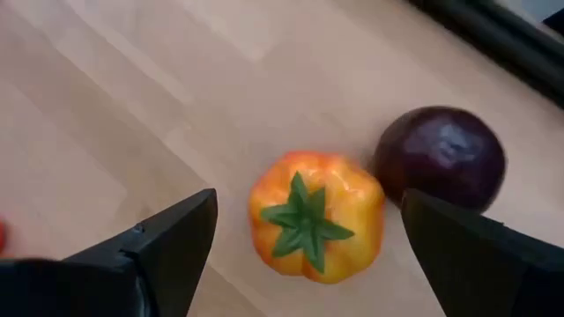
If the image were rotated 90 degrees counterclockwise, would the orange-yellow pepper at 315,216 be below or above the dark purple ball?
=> below
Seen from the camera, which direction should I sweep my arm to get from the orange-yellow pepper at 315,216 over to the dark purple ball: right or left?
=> right
